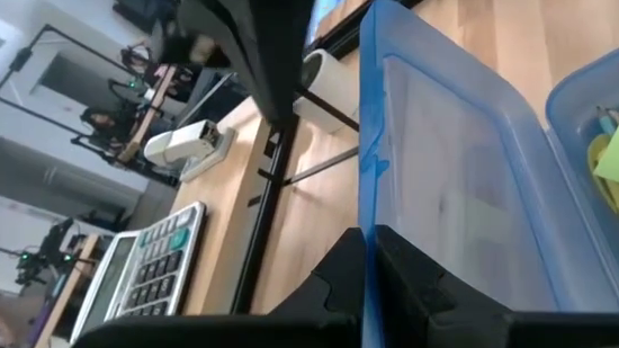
Give me the direct distance from the spot at (214, 133) to the spot at (281, 61).
A. 0.379 m B. 0.128 m C. 0.220 m
C
What is the distance between the spot at (197, 299) and the spot at (155, 142), measured point to point?
A. 0.370 m B. 0.078 m C. 0.220 m D. 0.131 m
C
which one closer to camera, the spot at (155, 142) or the spot at (170, 233)?
A. the spot at (170, 233) B. the spot at (155, 142)
A
From this vantage point, how far off is the spot at (531, 51)?
A. 0.317 m B. 0.206 m C. 0.134 m D. 0.487 m
A
does the spot at (144, 240) sit further than 0.6 m away from the lens
A. No B. Yes
A
